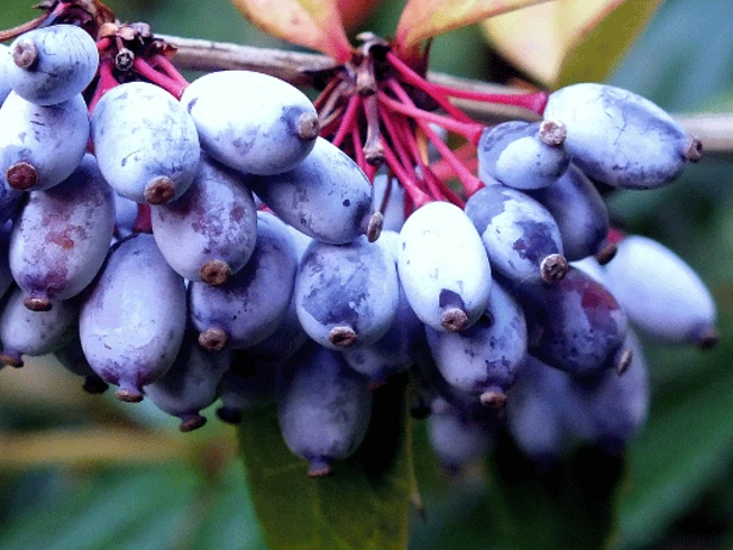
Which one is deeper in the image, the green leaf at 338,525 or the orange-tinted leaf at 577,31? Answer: Probably the orange-tinted leaf.
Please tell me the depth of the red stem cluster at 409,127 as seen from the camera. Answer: That's 10.0 centimetres.
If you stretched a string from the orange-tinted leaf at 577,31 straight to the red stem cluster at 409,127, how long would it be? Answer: Roughly 2.7 centimetres.
